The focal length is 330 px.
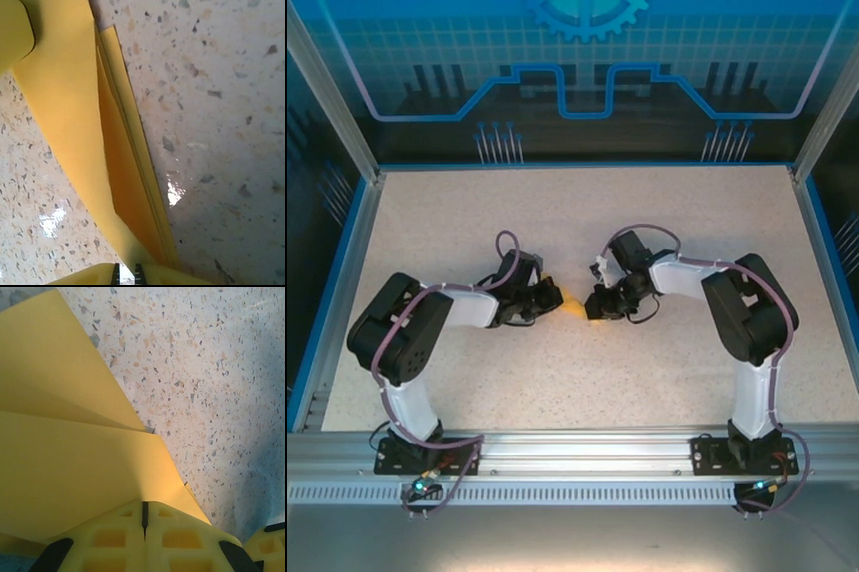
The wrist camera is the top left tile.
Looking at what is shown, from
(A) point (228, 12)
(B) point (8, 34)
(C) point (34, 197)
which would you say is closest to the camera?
(A) point (228, 12)

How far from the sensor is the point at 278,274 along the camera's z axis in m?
0.073

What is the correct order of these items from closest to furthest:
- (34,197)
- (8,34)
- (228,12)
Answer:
(228,12)
(8,34)
(34,197)

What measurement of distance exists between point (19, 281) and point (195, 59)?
0.419ft

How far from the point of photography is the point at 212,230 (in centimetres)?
8.1

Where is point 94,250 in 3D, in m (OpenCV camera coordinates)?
(-0.016, 0.036, 0.109)

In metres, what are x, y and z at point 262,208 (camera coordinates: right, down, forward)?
(0.026, 0.014, 0.073)

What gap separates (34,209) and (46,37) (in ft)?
0.212

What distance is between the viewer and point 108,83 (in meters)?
0.089

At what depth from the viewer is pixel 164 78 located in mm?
80

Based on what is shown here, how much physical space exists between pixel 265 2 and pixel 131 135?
0.144ft

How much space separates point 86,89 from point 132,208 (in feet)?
0.118

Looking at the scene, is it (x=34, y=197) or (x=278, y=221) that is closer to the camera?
(x=278, y=221)

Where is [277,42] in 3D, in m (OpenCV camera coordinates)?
(0.025, -0.019, 0.065)

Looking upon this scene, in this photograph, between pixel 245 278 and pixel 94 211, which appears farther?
pixel 94 211

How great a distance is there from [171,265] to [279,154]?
0.043m

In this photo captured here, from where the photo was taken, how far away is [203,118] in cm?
7.7

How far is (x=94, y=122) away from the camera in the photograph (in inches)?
3.73

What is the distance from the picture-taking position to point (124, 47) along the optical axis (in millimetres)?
86

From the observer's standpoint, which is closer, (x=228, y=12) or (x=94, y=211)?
(x=228, y=12)

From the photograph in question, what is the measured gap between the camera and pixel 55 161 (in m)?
0.111

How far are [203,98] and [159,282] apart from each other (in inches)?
1.70

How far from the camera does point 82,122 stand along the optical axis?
9.8cm
